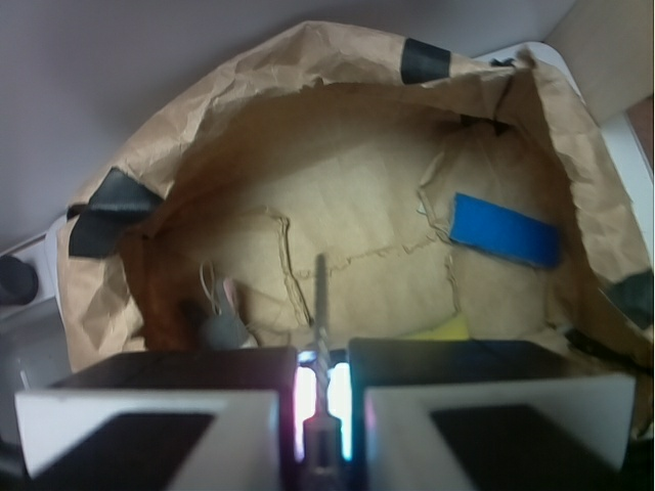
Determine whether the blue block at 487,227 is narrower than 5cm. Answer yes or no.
yes
